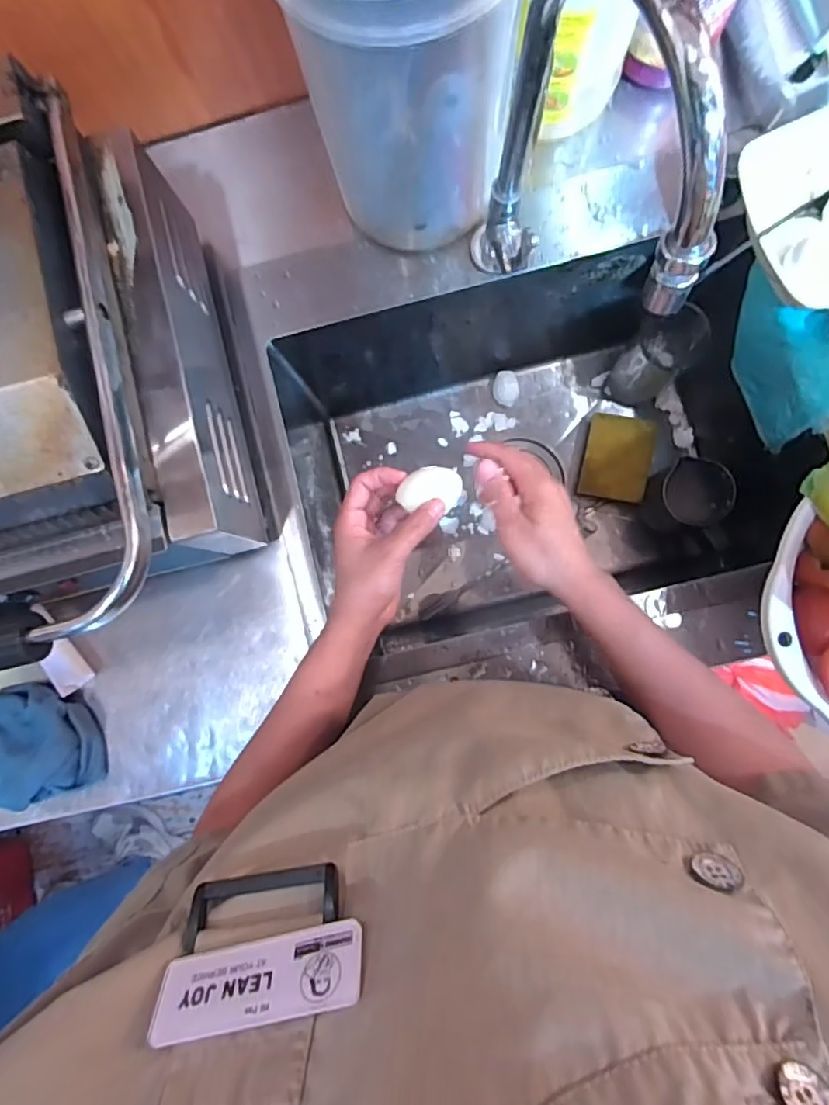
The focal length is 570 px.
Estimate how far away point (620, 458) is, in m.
0.676
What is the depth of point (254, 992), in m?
0.197
